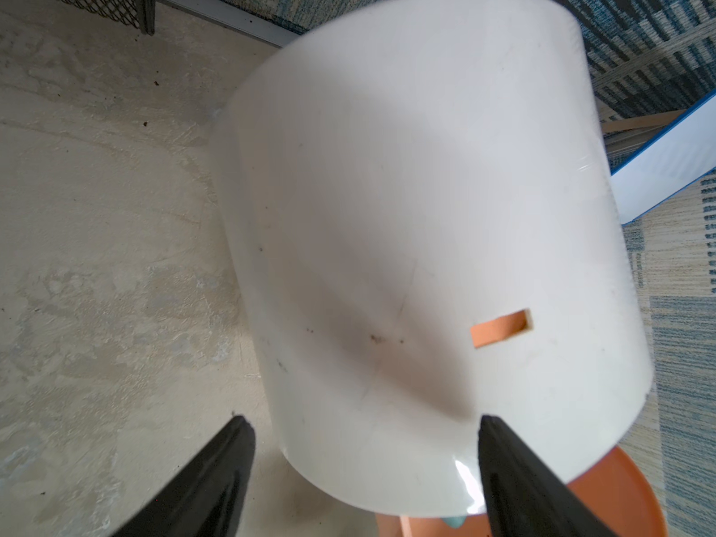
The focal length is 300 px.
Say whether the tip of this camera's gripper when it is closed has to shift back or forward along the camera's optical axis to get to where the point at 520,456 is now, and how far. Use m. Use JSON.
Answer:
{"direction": "back", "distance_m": 0.022}

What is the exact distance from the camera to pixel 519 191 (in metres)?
0.11

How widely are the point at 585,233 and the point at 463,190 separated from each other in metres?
0.06

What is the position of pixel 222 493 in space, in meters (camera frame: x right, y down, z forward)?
(-0.034, 0.053, 0.079)

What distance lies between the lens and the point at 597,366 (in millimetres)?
116

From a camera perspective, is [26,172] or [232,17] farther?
[232,17]

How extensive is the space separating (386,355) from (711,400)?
73.8 centimetres

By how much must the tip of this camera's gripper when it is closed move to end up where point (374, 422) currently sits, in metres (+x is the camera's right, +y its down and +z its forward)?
(0.003, 0.008, 0.023)

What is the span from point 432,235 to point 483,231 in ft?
0.06

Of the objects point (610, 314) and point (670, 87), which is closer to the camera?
point (610, 314)

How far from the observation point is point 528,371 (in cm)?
10.7

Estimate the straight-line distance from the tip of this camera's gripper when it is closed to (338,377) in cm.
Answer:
2.8

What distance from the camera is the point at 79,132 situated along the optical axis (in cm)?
23.3

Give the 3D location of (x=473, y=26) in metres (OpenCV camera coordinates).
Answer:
(0.039, -0.077, 0.098)

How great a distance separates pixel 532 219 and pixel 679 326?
69.3cm

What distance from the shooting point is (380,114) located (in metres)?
0.10

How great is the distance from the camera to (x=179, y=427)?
0.26 m

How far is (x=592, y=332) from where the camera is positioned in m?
0.12

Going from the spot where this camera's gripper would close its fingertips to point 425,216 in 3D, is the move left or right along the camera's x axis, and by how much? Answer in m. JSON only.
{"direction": "right", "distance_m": 0.020}

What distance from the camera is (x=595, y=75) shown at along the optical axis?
0.43 meters

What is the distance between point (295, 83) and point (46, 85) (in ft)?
0.81

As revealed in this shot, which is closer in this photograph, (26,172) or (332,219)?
(332,219)

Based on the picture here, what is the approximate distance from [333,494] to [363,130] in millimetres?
145

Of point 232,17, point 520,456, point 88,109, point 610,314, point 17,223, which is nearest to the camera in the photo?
point 520,456

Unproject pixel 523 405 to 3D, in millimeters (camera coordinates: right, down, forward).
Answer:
(60, 46, 107)

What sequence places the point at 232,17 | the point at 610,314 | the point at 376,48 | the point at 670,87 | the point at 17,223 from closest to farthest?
the point at 376,48 → the point at 610,314 → the point at 17,223 → the point at 232,17 → the point at 670,87

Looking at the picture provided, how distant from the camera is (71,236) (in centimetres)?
22.9
